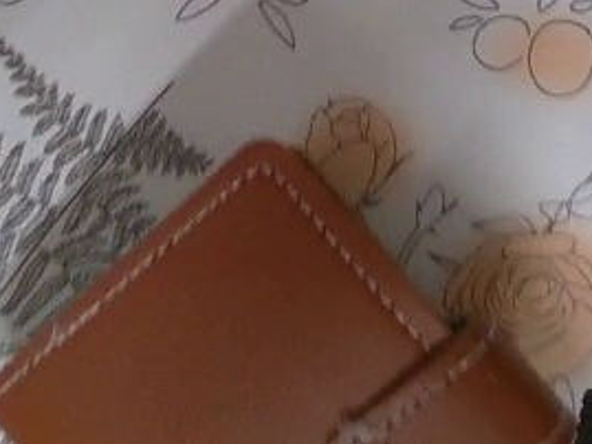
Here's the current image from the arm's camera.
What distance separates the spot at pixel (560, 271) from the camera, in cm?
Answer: Approx. 14.7 cm
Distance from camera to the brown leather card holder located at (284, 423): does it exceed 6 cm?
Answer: Yes
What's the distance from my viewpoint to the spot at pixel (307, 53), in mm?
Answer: Approx. 147 mm
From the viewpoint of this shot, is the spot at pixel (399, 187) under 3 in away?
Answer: No
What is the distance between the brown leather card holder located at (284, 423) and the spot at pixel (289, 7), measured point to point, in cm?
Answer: Approx. 6.8 cm
